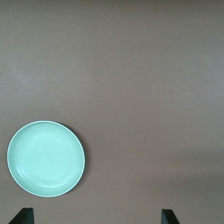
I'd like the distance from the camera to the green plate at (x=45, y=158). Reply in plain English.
I'd estimate 570 millimetres.
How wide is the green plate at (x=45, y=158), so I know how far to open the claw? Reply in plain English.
Just about 197 millimetres.
